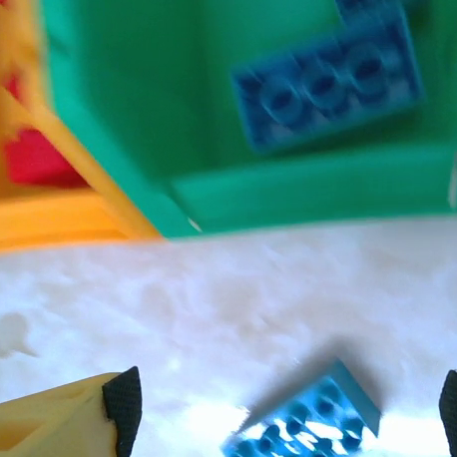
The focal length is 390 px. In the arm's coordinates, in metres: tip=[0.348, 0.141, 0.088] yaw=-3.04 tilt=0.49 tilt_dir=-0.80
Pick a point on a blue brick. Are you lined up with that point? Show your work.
Blue brick: at (301, 431)
Where the gripper would land: (346, 313)
Gap right in the picture ≈ -0.015 m
Gap up in the picture ≈ -0.045 m
Picture right, in the arm's axes = (cos(yaw), sin(yaw)) = (cos(-3.04), sin(-3.04)) = (-0.995, -0.101)
Picture up, in the arm's axes = (-sin(yaw), cos(yaw)) = (0.101, -0.995)
Move = gap right × picture right + gap up × picture up = -0.015 × (-0.995, -0.101) + (-0.045) × (0.101, -0.995) = (0.010, 0.046) m
New position = tip + move = (0.348, 0.141) + (0.010, 0.046) = (0.358, 0.187) m
Length of the move = √(0.010² + 0.046²) = 0.047 m
Lined up (within 0.02 m)? 0.047 ≥ 0.02, so no
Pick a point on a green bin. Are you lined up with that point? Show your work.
Green bin: at (306, 195)
Where the gripper would land: (346, 313)
Gap right in the picture ≈ -0.007 m
Gap up in the picture ≈ 0.048 m
Picture right, in the arm's axes = (cos(yaw), sin(yaw)) = (cos(-3.04), sin(-3.04)) = (-0.995, -0.101)
Picture up, in the arm's axes = (-sin(yaw), cos(yaw)) = (0.101, -0.995)
Move = gap right × picture right + gap up × picture up = -0.007 × (-0.995, -0.101) + 0.048 × (0.101, -0.995) = (0.012, -0.047) m
New position = tip + move = (0.348, 0.141) + (0.012, -0.047) = (0.360, 0.094) m
Length of the move = √(0.012² + (-0.047)²) = 0.049 m
Lined up (within 0.02 m)? 0.049 ≥ 0.02, so no
